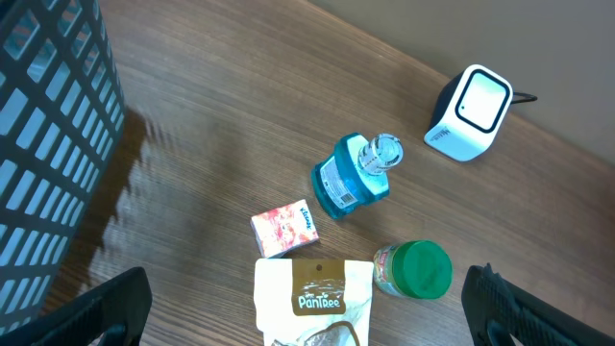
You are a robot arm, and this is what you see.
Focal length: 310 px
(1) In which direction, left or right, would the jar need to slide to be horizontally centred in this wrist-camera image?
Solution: left
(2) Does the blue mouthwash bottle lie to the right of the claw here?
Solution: yes
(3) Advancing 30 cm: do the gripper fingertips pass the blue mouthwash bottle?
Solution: yes
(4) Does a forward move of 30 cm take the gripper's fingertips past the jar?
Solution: yes
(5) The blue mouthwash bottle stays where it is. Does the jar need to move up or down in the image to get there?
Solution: up
